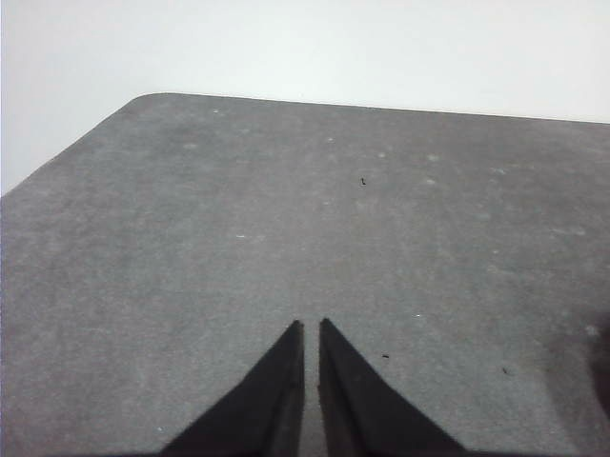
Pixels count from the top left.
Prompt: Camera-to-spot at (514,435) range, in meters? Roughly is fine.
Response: about 0.23 metres

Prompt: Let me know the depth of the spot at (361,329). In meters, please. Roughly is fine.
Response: about 0.29 metres

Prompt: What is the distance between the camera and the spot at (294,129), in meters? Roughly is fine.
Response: about 0.60 metres

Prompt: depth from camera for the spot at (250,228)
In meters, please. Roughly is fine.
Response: about 0.38 metres

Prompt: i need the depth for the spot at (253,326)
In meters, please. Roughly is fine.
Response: about 0.29 metres

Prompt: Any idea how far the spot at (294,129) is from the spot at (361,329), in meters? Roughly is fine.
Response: about 0.38 metres

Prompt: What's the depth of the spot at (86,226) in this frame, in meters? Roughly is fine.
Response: about 0.37 metres

